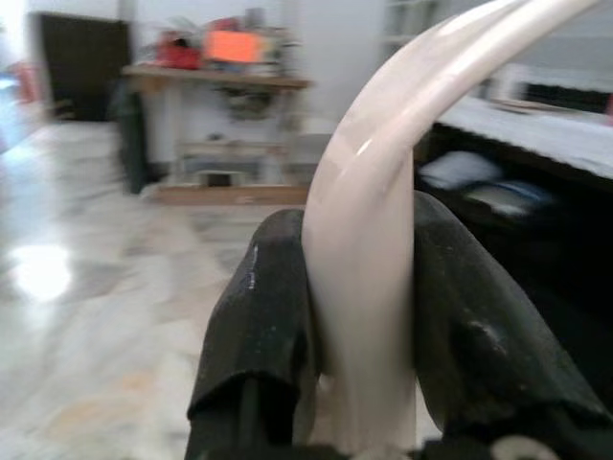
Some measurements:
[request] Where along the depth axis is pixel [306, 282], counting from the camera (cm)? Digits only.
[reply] 6.8
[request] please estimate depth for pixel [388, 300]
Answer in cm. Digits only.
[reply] 6.6
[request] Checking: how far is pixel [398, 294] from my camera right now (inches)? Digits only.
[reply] 2.6
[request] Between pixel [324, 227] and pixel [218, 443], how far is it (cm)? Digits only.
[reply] 5.0
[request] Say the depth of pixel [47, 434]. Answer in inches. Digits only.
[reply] 35.2
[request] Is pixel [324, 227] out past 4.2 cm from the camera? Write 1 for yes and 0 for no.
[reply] 1
